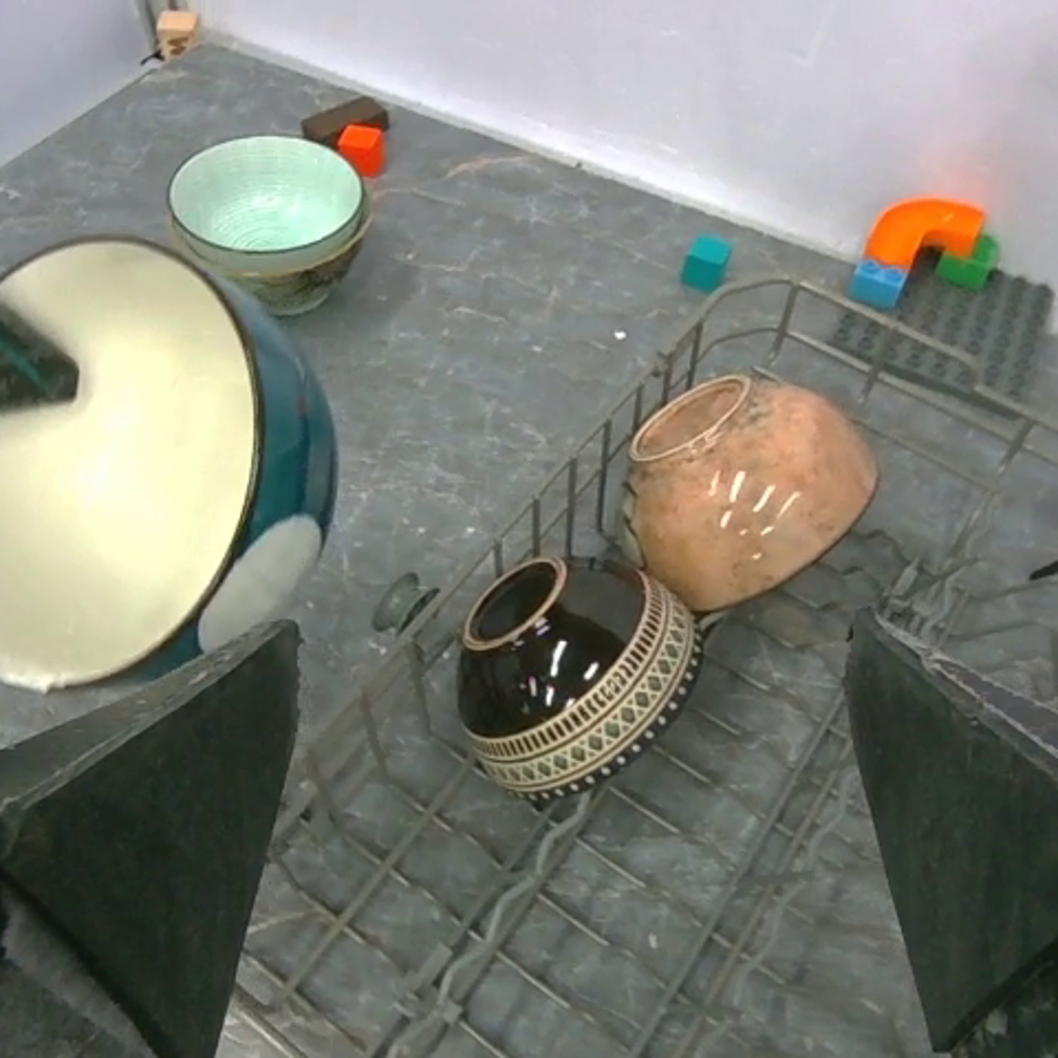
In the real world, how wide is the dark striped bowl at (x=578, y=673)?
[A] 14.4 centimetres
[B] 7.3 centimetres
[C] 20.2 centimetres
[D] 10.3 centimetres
[D] 10.3 centimetres
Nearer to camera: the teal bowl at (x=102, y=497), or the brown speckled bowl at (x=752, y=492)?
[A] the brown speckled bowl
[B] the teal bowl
[B] the teal bowl
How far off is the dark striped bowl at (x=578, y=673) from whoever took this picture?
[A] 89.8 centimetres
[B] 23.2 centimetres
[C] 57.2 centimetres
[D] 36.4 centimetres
[D] 36.4 centimetres
